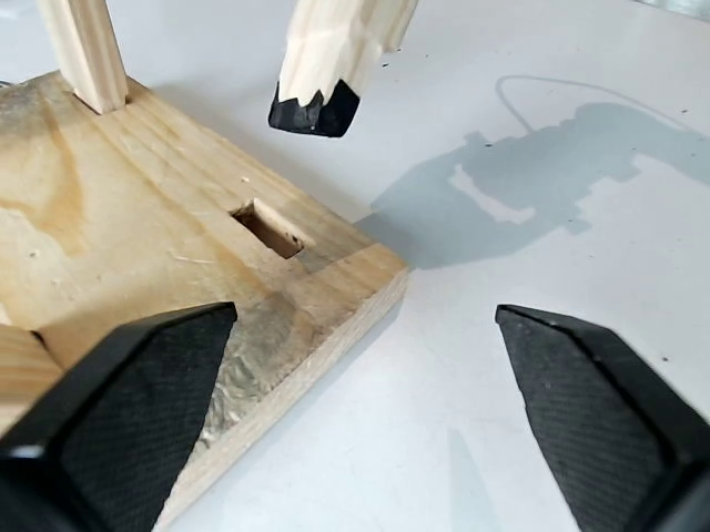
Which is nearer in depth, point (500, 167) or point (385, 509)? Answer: point (385, 509)
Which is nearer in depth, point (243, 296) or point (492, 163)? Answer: point (243, 296)
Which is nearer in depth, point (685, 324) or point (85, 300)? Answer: point (85, 300)
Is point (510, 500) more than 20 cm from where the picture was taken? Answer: No.
